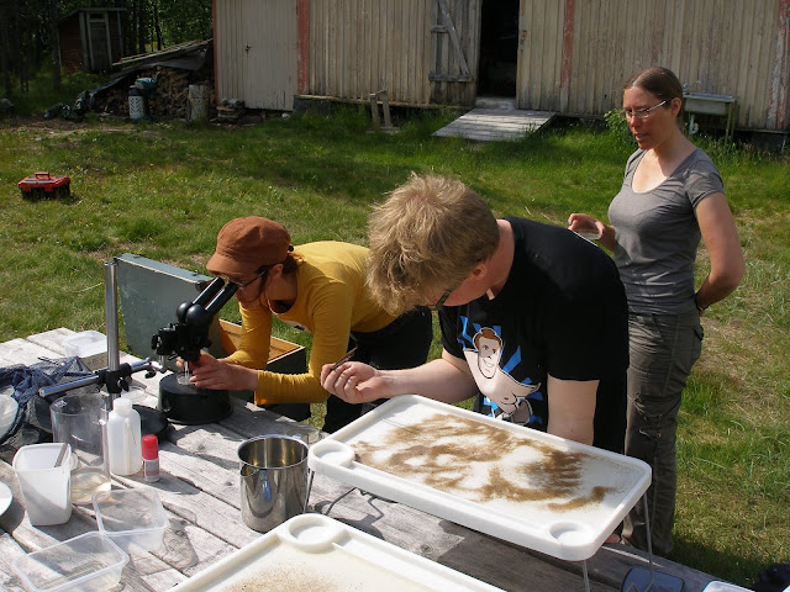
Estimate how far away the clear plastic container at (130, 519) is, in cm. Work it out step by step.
Edges: (96, 519), (168, 519)
True size: about 17.1 cm
Size in the image = 168 - 96 = 72 px
Focal length: about 830 px
Depth = focal length * true size / size in the image = 830 * 17.1 / 72 = 197.1 cm
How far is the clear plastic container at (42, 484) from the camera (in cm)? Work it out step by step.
Edges: (42, 443), (42, 527)
True size: about 19.8 cm
Size in the image = 527 - 443 = 84 px
Depth = focal length * true size / size in the image = 830 * 19.8 / 84 = 195.6 cm
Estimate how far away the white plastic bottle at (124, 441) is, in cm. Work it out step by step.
Edges: (122, 397), (126, 476)
True size: about 21.0 cm
Size in the image = sqrt((126 - 122)^2 + (476 - 397)^2) = 79 px
Depth = focal length * true size / size in the image = 830 * 21.0 / 79 = 220.6 cm
